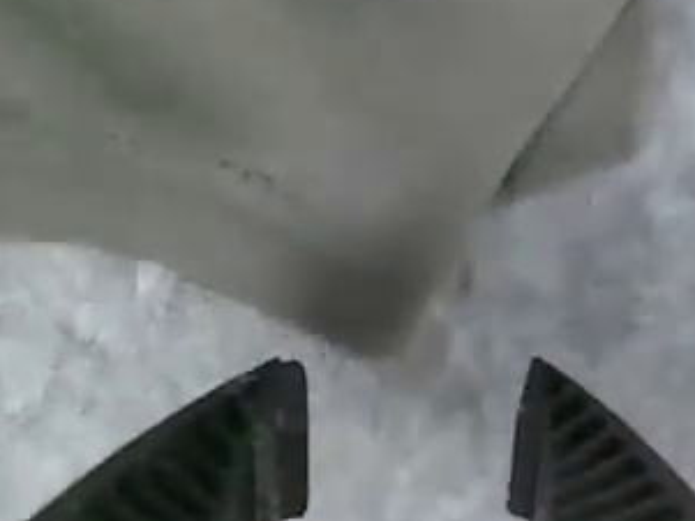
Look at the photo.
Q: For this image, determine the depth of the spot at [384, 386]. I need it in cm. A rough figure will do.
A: 15 centimetres
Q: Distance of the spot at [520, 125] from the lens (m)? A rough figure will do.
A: 0.11 metres
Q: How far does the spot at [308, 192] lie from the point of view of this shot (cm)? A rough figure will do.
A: 11 centimetres
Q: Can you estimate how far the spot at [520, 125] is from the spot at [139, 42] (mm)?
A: 41 millimetres
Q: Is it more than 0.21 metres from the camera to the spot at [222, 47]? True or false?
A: False
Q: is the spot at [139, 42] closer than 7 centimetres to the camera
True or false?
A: False
